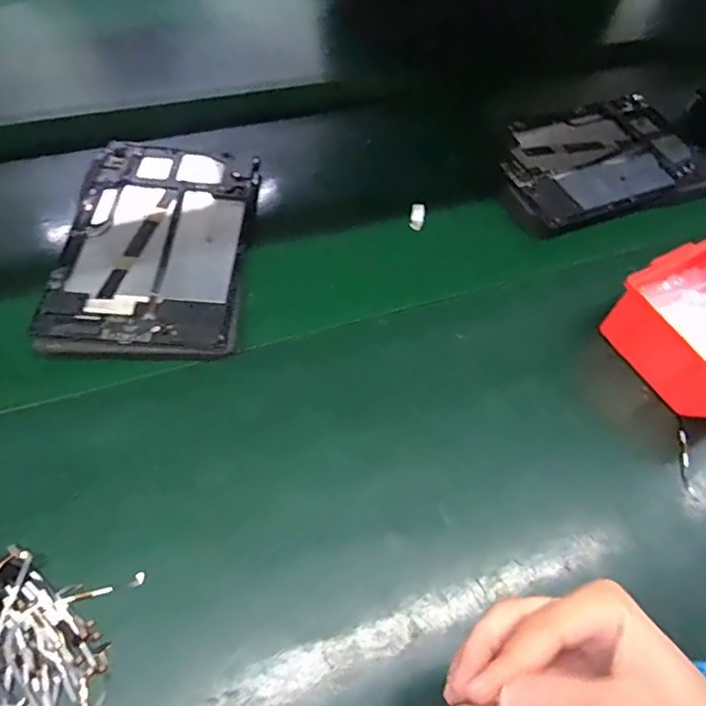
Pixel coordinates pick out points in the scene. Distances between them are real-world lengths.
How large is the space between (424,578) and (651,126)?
56.8 cm

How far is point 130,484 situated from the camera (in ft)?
1.295

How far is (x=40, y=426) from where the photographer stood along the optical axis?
42.7 cm

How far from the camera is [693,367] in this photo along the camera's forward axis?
1.392 feet

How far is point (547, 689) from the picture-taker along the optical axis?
20.8 cm

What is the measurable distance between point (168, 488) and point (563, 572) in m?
0.277

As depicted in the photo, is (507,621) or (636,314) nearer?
(507,621)

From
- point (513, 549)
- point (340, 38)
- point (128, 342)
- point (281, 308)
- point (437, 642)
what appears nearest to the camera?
point (437, 642)

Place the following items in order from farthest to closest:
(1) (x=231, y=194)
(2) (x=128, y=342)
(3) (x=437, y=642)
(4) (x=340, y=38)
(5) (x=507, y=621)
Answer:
(4) (x=340, y=38), (1) (x=231, y=194), (2) (x=128, y=342), (3) (x=437, y=642), (5) (x=507, y=621)

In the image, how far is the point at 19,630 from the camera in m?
0.331

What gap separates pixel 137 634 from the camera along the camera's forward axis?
34.0 cm

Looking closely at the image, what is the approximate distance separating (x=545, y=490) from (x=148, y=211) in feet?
1.401

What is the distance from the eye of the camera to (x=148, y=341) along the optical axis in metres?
0.445

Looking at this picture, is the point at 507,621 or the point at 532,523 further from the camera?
the point at 532,523

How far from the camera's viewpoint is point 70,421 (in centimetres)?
42.8

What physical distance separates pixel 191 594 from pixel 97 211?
0.358 m

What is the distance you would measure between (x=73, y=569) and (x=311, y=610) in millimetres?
153

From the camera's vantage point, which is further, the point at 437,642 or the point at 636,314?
the point at 636,314

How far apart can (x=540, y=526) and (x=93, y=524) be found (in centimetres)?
30.6

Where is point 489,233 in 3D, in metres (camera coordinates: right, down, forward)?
(0.136, -0.119, 0.559)

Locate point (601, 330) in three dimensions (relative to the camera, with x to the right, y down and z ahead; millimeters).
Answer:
(220, -20, 497)

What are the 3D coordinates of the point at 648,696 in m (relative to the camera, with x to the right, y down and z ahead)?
(0.111, 0.129, 0.212)

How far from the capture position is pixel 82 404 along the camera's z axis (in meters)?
0.434
